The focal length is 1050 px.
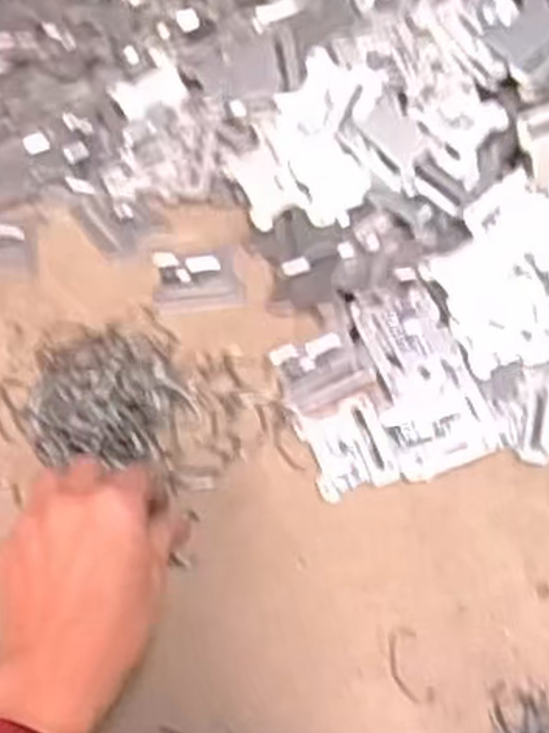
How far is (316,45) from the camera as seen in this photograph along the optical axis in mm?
639

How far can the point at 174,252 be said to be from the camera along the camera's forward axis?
2.058 feet

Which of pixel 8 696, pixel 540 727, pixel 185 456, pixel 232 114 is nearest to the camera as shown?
pixel 8 696

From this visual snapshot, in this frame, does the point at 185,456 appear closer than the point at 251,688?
No

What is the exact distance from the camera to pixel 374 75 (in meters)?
0.63

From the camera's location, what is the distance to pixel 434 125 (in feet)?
2.04

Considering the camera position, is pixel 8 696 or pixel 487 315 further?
pixel 487 315

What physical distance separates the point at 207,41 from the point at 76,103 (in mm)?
90

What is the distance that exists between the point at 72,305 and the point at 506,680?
314 millimetres

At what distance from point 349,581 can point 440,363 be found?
0.429ft

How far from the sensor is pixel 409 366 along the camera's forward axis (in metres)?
0.57

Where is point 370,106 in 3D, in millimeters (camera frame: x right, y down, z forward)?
(55, -148, 624)

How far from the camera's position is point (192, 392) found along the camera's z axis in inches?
22.68

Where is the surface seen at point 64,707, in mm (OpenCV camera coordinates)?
(-83, 134, 402)

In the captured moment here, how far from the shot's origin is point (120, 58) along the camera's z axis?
26.96 inches

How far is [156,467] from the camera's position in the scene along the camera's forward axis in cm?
54.5

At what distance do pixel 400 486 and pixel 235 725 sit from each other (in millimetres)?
151

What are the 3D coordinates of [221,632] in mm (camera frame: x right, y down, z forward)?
(-26, 130, 503)

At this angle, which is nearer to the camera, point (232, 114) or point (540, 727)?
point (540, 727)

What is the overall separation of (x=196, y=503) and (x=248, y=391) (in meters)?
0.07

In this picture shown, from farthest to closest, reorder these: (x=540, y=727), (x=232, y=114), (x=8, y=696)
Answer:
(x=232, y=114) > (x=540, y=727) > (x=8, y=696)

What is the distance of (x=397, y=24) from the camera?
63.9cm

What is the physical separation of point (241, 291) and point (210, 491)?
0.416 feet
